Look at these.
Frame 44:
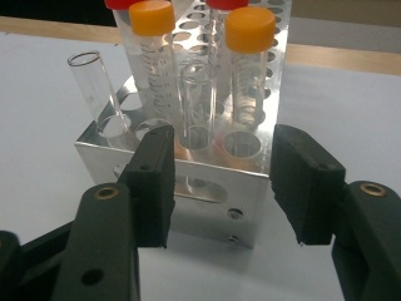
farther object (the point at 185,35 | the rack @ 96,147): the point at 185,35
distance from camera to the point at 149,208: 80 mm
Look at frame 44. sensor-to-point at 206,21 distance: 253 mm
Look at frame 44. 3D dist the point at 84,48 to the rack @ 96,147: 305 mm
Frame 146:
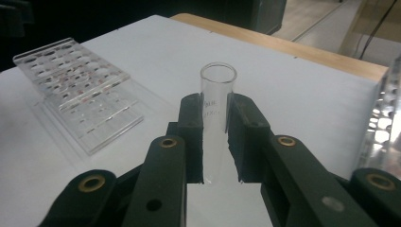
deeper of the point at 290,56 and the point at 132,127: the point at 290,56
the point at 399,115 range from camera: 170 mm
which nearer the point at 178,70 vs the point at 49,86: the point at 49,86
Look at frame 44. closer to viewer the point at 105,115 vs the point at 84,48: the point at 105,115
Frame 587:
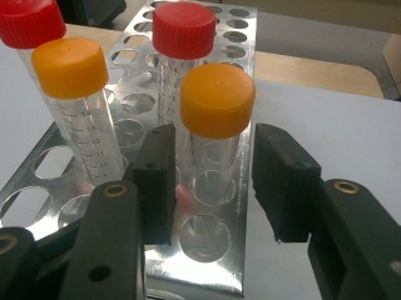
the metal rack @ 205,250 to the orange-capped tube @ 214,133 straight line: 49 mm
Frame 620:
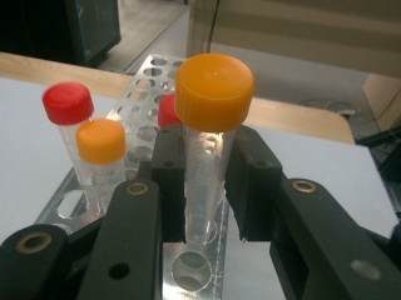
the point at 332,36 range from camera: 1289 mm
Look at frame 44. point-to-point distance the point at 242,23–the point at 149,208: 81 mm
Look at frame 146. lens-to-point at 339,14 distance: 2404 mm
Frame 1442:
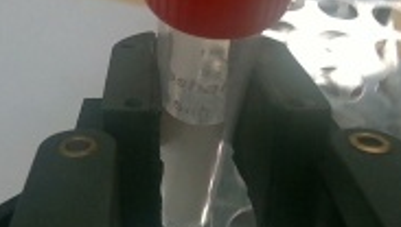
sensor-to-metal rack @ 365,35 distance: 207 mm
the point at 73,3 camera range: 319 mm
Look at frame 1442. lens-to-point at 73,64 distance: 281 mm
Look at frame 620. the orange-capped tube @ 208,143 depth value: 71 mm
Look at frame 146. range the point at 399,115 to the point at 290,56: 240 mm
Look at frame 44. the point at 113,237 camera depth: 58 mm
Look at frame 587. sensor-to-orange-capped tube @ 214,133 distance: 73 mm
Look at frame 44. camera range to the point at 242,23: 109 mm
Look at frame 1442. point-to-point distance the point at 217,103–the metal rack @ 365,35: 143 mm
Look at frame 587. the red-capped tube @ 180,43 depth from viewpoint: 86 mm
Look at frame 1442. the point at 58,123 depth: 252 mm
